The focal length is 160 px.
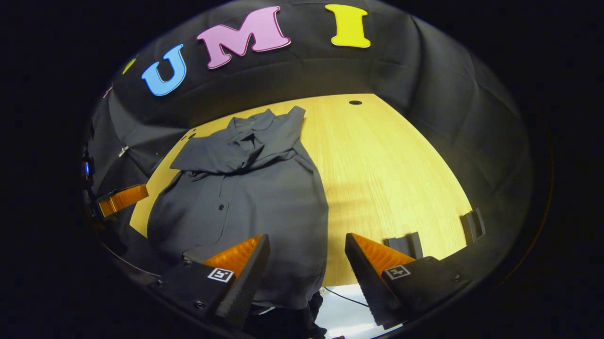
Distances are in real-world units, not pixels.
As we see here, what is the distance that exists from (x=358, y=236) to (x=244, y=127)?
0.556m

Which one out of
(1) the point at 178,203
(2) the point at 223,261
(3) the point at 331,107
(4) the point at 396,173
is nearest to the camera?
(2) the point at 223,261

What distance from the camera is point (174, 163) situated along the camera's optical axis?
36.5cm

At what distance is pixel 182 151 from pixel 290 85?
0.540m

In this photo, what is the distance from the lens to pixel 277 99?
63.9cm

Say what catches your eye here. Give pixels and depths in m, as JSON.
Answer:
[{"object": "worktop", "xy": [386, 164], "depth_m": 0.289}, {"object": "collar", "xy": [249, 123], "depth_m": 0.541}, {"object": "garment", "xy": [249, 198], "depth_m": 0.287}]

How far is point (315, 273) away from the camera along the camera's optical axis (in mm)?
172

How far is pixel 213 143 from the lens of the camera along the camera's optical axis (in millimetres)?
396

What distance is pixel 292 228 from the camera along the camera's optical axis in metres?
0.232

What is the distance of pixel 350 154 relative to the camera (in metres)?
0.332

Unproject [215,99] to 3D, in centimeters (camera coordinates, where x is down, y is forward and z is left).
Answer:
(-41.9, 57.4, 43.1)

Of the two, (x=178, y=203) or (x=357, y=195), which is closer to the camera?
(x=357, y=195)

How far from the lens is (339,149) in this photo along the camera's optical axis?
0.350m

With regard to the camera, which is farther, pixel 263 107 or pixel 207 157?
pixel 263 107

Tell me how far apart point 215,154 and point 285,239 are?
30.2 centimetres

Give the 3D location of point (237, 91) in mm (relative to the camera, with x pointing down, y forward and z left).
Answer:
(-437, 557, 305)

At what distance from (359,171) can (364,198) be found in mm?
72

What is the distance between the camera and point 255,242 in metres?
0.123
